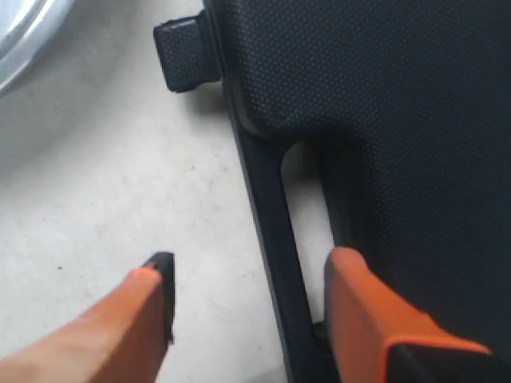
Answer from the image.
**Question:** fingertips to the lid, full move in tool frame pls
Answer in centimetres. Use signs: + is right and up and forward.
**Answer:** (-7.8, +7.3, +4.8)

